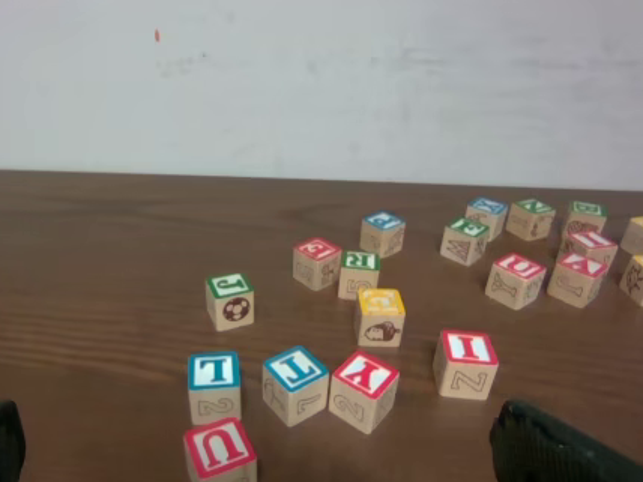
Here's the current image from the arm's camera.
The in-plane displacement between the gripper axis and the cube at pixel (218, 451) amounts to 1.7 centimetres left and 12.4 centimetres down.
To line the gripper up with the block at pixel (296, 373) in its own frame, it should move 2.6 centimetres right and 11.8 centimetres down.
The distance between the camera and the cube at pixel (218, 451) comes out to 24.5 centimetres.
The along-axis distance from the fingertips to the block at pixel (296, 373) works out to 15.9 centimetres.
